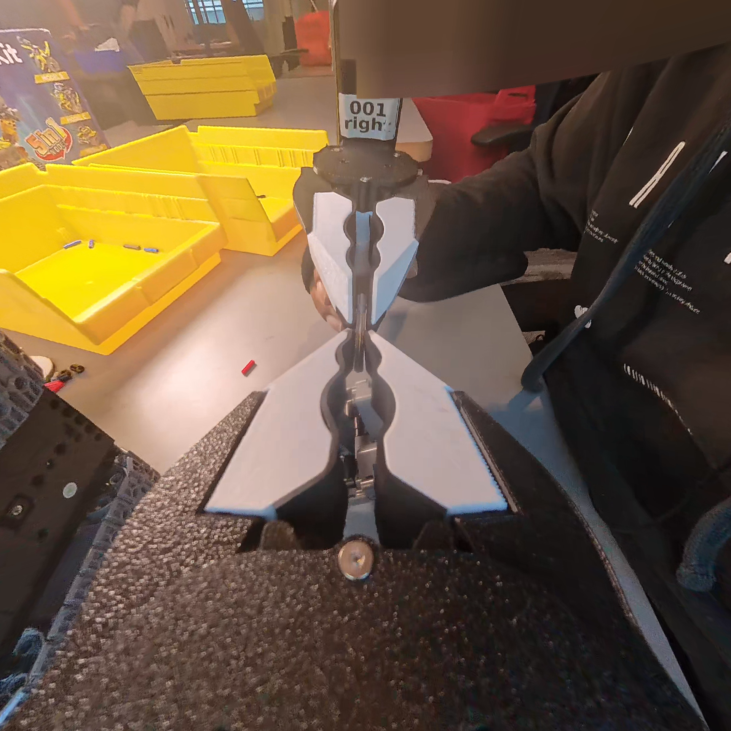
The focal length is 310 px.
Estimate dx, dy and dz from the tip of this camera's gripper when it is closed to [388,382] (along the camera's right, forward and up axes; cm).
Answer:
(0.8, -5.2, -2.0)

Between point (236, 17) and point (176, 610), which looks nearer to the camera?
point (176, 610)

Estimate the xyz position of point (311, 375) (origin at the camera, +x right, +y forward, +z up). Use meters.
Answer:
(-0.018, 0.103, -0.004)

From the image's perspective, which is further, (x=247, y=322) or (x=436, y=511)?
(x=247, y=322)

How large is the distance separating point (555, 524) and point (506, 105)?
3.674 feet

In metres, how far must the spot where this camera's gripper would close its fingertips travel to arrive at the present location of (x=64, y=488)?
0.170

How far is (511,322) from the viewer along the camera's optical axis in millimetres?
312

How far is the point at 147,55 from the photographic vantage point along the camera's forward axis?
192.5 centimetres

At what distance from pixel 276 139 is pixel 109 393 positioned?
1.500 feet

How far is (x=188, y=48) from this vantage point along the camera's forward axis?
2833 mm

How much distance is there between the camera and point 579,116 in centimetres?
27.8

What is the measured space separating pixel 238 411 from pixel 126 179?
46.1 cm

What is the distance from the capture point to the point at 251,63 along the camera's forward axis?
776 mm

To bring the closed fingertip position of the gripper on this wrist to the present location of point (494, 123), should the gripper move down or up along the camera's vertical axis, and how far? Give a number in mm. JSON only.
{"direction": "up", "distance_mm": 661}

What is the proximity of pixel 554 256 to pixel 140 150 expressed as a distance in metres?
0.665

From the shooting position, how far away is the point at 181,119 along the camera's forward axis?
797 mm

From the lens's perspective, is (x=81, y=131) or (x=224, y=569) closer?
(x=224, y=569)

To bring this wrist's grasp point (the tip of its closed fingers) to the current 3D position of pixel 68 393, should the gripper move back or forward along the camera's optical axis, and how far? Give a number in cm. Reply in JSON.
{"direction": "forward", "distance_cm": 12.4}

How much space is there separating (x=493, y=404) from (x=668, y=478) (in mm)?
107

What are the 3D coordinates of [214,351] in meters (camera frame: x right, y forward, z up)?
(-0.150, 0.305, 0.014)

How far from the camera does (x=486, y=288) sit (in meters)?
0.352

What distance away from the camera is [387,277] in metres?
0.160

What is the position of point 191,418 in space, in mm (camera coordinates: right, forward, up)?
(-143, 253, -43)

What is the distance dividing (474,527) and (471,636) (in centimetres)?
2.0

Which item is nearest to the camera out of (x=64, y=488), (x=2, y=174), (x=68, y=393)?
(x=64, y=488)

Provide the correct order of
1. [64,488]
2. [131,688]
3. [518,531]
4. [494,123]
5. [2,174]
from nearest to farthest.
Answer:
[131,688], [518,531], [64,488], [2,174], [494,123]

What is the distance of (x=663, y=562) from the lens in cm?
15.6
